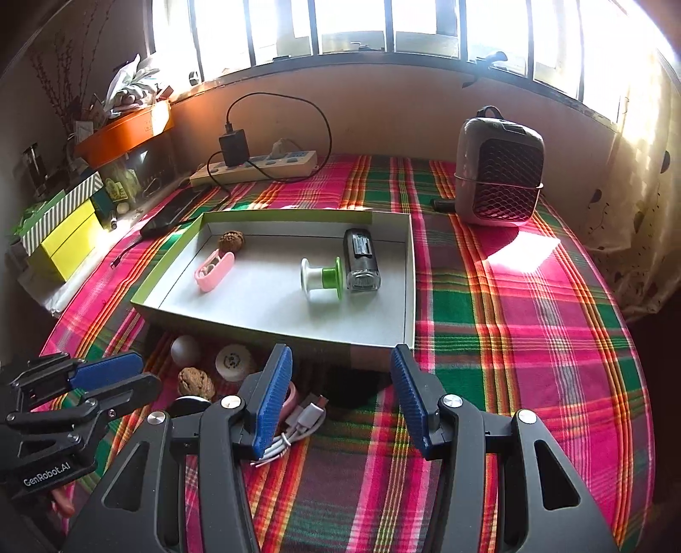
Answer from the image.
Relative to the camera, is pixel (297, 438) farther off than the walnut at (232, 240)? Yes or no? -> no
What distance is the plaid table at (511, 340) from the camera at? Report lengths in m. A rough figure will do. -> 0.17
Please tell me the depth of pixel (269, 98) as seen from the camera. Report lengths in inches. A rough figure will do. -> 17
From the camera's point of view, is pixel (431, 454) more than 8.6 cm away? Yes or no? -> no
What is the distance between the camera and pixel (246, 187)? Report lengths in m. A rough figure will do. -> 0.41
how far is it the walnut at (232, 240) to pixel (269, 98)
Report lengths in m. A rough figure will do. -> 0.38
